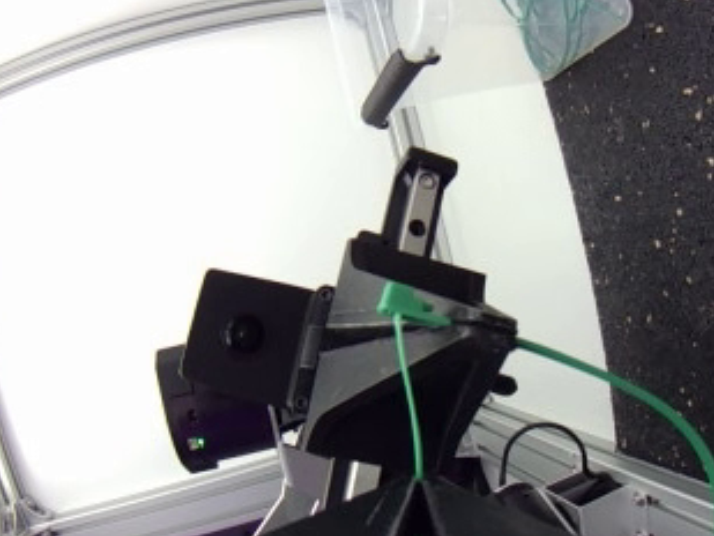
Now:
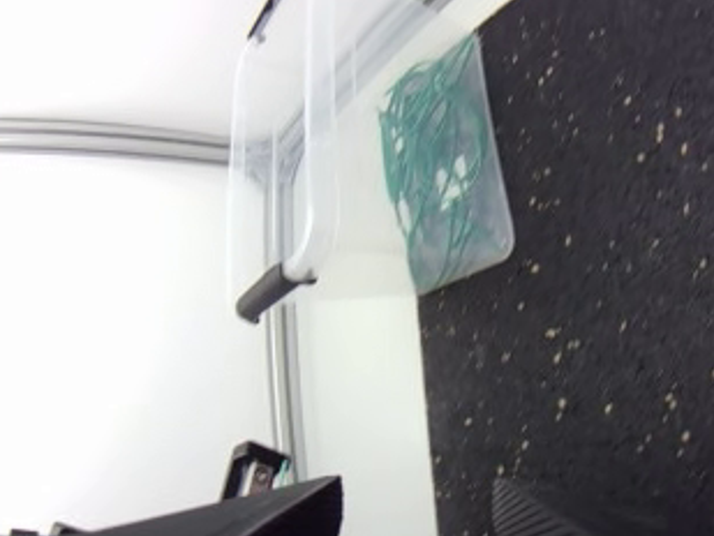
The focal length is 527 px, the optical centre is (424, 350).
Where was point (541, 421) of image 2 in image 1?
[693, 184]
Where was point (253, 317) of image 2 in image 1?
[380, 121]
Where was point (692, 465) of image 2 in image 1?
out of view
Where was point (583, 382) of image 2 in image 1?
out of view
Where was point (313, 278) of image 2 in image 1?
[435, 57]
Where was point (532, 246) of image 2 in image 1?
[651, 8]
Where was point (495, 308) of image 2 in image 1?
[626, 77]
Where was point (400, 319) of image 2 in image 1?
[530, 108]
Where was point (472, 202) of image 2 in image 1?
out of view
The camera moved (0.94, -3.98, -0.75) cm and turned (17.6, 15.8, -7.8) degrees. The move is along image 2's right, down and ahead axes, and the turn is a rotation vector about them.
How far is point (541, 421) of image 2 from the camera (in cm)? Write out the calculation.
Same point in image 1: (693, 184)
Lens distortion: too large to triangulate
Depth: about 37.4 cm
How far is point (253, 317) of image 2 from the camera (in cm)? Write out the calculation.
Same point in image 1: (380, 121)
Lens distortion: too large to triangulate
Depth: about 37.4 cm
